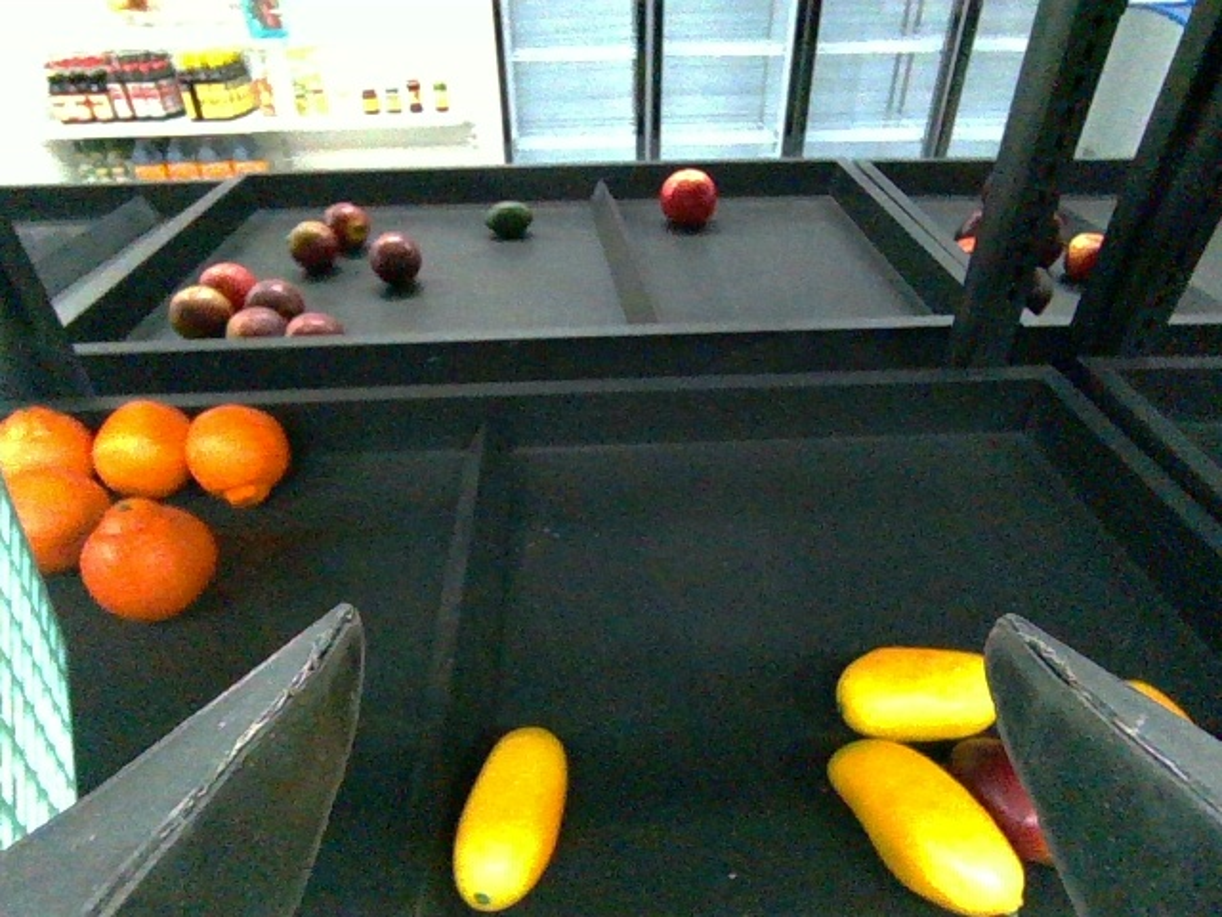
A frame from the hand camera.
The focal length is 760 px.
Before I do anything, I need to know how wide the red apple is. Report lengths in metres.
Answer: 0.10
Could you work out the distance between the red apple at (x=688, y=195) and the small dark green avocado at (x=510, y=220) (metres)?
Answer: 0.32
